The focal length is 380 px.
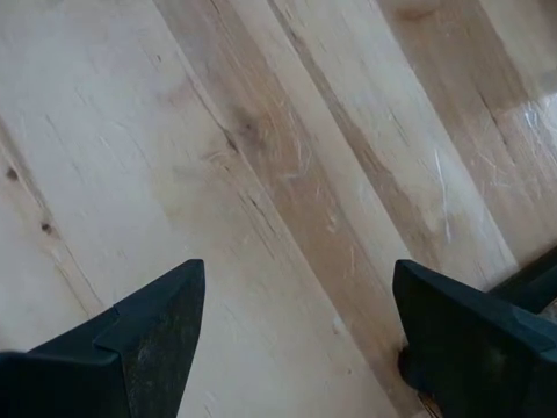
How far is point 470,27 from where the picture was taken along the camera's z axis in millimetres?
176

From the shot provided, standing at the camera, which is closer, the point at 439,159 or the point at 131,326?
the point at 131,326

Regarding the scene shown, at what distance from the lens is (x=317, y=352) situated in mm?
175

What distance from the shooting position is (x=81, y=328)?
6.5cm

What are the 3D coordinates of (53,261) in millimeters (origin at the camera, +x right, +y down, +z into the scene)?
(-99, 23, 161)

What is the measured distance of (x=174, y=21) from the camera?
0.533 feet

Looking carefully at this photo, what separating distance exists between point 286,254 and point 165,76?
3.77 inches

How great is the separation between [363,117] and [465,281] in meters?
0.092

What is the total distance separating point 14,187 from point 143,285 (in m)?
0.070

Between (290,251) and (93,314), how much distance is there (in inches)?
3.64

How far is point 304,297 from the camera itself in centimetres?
17.3

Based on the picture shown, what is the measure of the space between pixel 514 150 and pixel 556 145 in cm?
2.1

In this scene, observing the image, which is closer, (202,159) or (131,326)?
(131,326)

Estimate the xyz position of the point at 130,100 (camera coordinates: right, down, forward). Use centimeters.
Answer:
(-6.5, -4.7, 16.2)

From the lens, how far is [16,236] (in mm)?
158

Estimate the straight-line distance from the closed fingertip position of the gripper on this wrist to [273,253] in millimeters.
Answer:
62

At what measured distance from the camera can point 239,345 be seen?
0.171 meters

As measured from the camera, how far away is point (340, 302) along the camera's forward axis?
0.574 ft

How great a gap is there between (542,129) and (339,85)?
0.330 feet

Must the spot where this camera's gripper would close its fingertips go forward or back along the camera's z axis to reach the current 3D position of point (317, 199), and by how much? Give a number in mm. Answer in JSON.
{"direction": "forward", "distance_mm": 63}

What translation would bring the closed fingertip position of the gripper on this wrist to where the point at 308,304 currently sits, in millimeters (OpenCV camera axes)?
(7, 25, 64)

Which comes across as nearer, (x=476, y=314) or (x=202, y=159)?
(x=476, y=314)

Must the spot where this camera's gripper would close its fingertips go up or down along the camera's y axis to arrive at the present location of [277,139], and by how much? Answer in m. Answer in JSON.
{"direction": "up", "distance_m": 0.050}

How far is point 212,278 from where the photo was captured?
0.168 metres

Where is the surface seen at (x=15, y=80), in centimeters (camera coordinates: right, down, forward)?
(-11.3, -5.5, 15.6)
